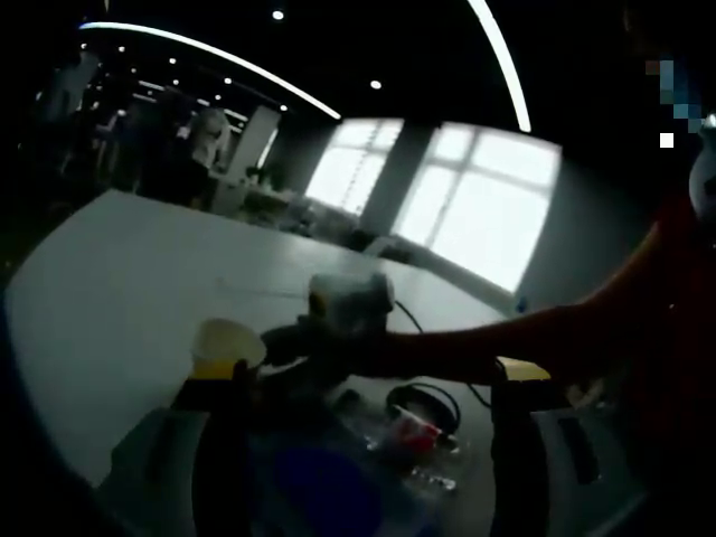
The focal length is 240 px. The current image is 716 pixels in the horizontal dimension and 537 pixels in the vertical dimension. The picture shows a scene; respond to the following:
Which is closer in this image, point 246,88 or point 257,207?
point 257,207

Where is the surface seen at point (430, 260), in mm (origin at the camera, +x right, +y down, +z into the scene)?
(728, -23, 2703)

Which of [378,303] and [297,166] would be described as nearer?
[378,303]

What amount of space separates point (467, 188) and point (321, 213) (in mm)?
1738

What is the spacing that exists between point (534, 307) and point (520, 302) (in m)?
0.72

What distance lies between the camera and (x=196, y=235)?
1.770 feet

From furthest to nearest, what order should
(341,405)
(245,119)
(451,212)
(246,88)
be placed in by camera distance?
(245,119) → (246,88) → (451,212) → (341,405)

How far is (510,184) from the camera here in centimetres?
215.7

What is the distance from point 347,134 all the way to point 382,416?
4.64 meters

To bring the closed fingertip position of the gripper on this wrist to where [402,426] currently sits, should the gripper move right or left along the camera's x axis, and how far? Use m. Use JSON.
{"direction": "right", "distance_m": 0.040}

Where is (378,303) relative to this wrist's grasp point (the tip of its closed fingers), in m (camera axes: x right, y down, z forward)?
(0.012, -0.013, 0.087)

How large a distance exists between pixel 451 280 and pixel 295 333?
2469 mm

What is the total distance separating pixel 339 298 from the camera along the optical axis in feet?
0.67

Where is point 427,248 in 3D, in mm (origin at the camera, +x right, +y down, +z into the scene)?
(715, -156, 2755)

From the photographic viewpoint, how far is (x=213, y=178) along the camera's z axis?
232.5 cm

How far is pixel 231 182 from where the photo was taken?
8.201 feet

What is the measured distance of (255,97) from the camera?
12.894 feet

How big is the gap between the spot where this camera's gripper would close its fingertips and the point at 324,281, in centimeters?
10.4

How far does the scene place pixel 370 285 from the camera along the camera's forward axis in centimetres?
21.2

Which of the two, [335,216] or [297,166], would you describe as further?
[297,166]

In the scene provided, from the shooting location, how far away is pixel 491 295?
85.74 inches

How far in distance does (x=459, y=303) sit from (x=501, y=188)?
1691mm

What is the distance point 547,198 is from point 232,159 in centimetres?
573.9

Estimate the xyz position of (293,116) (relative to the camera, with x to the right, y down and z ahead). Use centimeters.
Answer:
(-184.6, -362.3, 492.9)

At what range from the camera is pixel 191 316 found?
269 mm

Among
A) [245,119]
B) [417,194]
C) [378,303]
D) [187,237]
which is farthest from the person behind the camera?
[245,119]

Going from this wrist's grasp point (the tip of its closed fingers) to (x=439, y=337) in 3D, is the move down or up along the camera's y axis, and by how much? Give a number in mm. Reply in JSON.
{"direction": "down", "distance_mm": 34}
